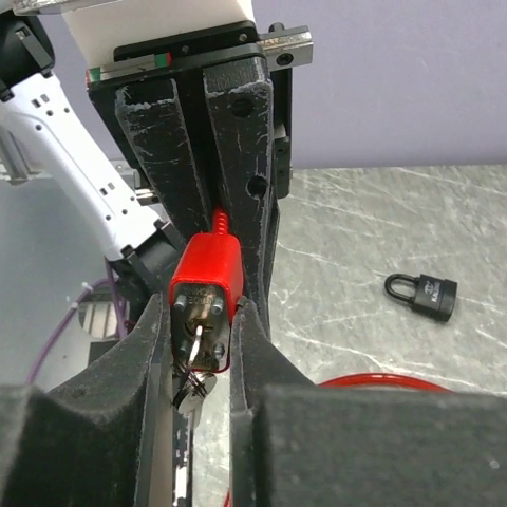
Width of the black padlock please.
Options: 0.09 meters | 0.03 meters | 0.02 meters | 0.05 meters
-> 0.05 meters
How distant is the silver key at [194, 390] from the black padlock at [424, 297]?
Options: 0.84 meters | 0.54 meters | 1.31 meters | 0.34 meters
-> 0.54 meters
